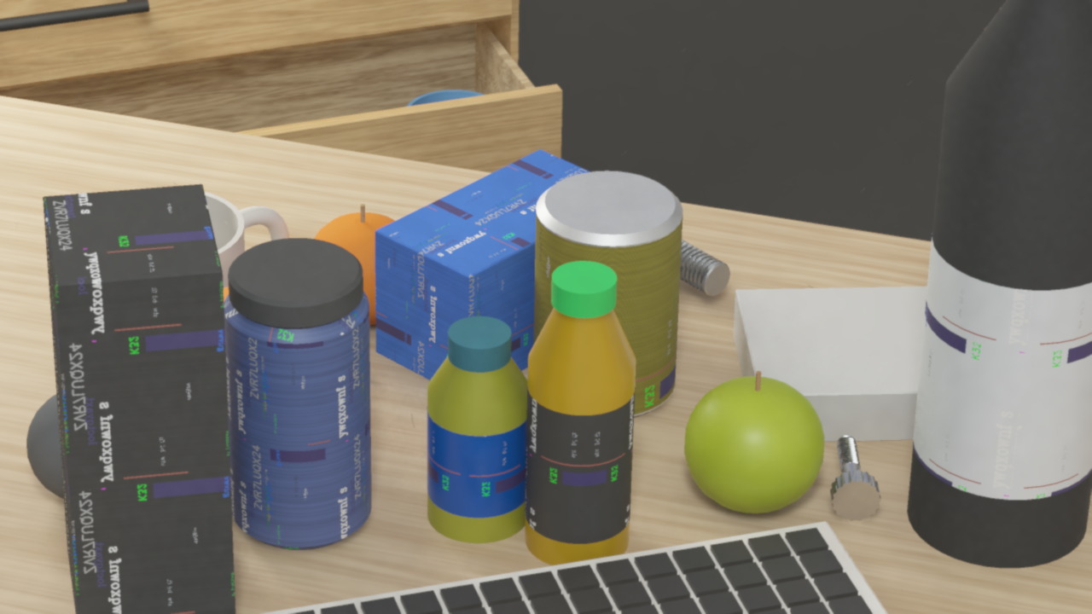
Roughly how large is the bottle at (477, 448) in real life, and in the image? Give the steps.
Actual size ≈ 11.1 cm
Endpoints: (477, 316), (477, 542)
Size in the image = 542 - 316 = 226 px
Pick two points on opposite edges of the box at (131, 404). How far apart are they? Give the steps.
Actual size ≈ 7.4 cm
Endpoints: (57, 410), (226, 398)
Size in the image = √((226 - 57)² + (410 - 398)²) = 169 px
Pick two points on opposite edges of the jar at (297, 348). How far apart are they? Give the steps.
Actual size ≈ 15.0 cm
Endpoints: (295, 238), (301, 549)
Size in the image = √((301 - 295)² + (549 - 238)²) = 311 px
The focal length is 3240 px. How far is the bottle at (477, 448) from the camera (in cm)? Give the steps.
Depth = focal length × actual size / size in the image = 3240 × 11.1 / 226 = 159.1 cm
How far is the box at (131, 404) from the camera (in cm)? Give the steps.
Depth = focal length × actual size / size in the image = 3240 × 7.4 / 169 = 141.9 cm
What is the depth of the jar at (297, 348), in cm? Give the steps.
Depth = focal length × actual size / size in the image = 3240 × 15.0 / 311 = 156.3 cm
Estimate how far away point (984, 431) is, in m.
1.518
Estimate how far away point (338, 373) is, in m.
1.507
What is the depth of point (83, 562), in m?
1.460
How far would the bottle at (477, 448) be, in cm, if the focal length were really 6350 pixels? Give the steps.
Depth = focal length × actual size / size in the image = 6350 × 11.1 / 226 = 311.9 cm
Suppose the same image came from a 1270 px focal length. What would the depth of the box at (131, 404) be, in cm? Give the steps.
Depth = focal length × actual size / size in the image = 1270 × 7.4 / 169 = 55.6 cm
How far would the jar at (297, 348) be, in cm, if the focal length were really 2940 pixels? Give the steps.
Depth = focal length × actual size / size in the image = 2940 × 15.0 / 311 = 141.8 cm
